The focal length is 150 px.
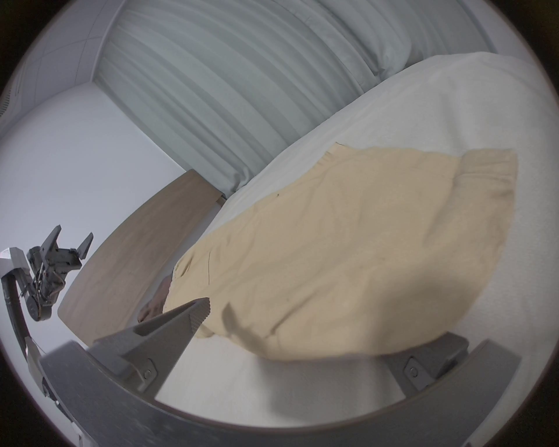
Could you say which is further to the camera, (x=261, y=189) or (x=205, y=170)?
(x=205, y=170)

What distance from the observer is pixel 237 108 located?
86.3 centimetres

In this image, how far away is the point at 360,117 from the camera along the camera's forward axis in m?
0.318

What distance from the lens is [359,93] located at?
669 millimetres

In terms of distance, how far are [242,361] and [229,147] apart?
125.6 cm

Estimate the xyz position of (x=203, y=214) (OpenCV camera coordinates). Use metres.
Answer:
(-0.617, -0.080, 1.153)

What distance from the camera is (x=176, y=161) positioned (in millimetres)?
1181

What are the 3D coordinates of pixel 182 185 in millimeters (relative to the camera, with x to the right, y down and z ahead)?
(-805, -326, 1116)

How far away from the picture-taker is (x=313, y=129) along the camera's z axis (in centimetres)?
83.0

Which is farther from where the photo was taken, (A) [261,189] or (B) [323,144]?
(A) [261,189]

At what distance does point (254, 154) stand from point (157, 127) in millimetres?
950

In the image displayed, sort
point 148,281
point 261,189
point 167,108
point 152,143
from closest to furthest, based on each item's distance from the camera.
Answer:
point 261,189
point 148,281
point 167,108
point 152,143

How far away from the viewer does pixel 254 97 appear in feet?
2.656

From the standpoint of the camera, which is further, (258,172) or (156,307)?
(258,172)

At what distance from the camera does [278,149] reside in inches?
40.74

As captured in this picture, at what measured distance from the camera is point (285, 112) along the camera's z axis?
0.842 meters

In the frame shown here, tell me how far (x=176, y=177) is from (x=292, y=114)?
42.94 inches

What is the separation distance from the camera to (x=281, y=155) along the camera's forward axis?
3.029 feet

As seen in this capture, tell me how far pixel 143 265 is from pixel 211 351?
0.927m

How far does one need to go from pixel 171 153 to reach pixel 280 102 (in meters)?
1.062

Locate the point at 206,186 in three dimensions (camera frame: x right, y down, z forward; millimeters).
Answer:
(-659, -345, 1285)

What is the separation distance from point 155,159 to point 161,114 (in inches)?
15.89

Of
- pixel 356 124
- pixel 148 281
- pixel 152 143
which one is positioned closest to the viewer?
pixel 356 124
